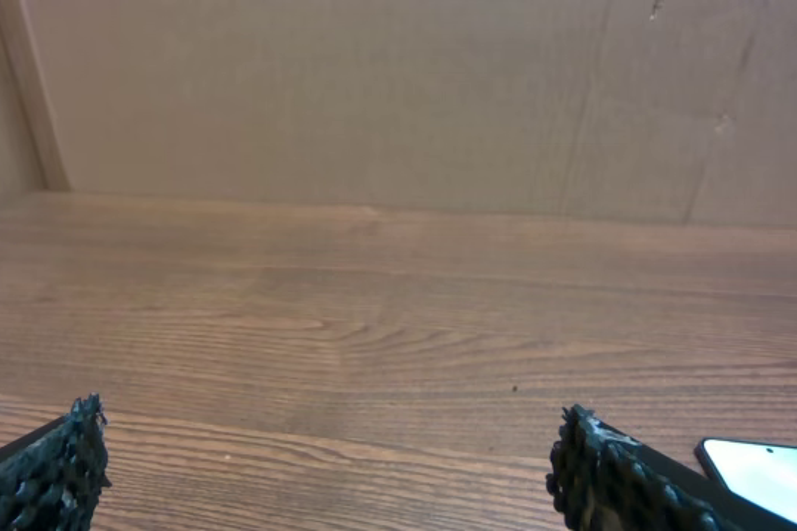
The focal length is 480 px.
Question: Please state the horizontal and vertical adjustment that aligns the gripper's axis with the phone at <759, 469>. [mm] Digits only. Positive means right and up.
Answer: [238, -148]

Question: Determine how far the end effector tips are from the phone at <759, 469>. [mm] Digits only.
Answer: 304

